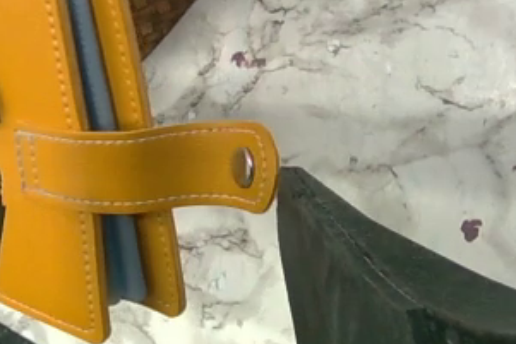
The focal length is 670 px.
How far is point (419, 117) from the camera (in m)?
0.288
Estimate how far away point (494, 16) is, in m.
0.269
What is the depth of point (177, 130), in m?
0.170
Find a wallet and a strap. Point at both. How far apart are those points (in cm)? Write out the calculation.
Wallet: pixel (72, 170), depth ≈ 17.1 cm
Strap: pixel (223, 161), depth ≈ 16.7 cm
Offset in the image plane ≈ 3.8 cm
Depth offset = 17.1 - 16.7 = 0.4 cm
Straight-line distance = √(offset in the image plane² + depth offset²) = √(3.8² + 0.4²) = 3.8 cm
